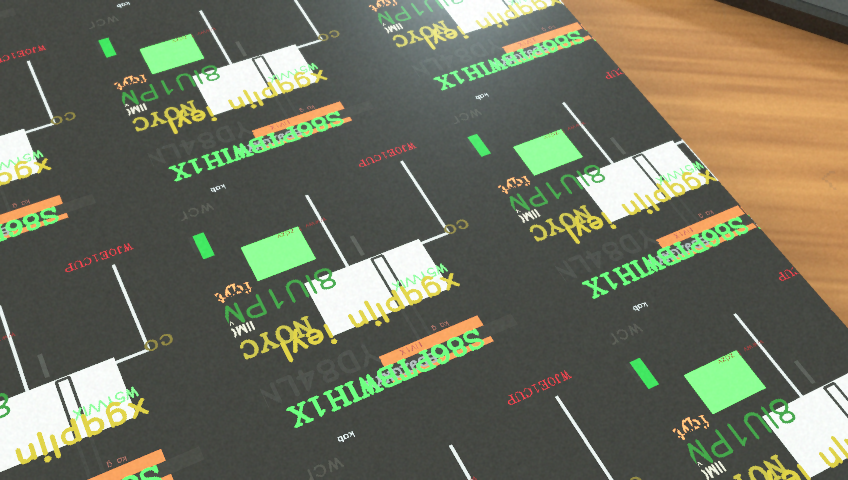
distance the spot at pixel column 119, row 78 to the spot at pixel column 501, row 329 (cm)	10.4
camera-to-spot at pixel column 477, row 81 distance (cm)	23.7
Euclidean distance the spot at pixel column 279, row 335 to the spot at pixel column 747, row 353 (cm)	8.8
farther from viewpoint the spot at pixel column 279, row 335 vs the spot at pixel column 119, row 78	spot at pixel column 119, row 78
true distance the spot at pixel column 311, row 40 to the spot at pixel column 749, row 244 (cm)	10.8
farther from lens, the spot at pixel column 311, row 40 or the spot at pixel column 501, row 329	spot at pixel column 311, row 40
the spot at pixel column 747, row 353 distance to camera (cm)	19.6
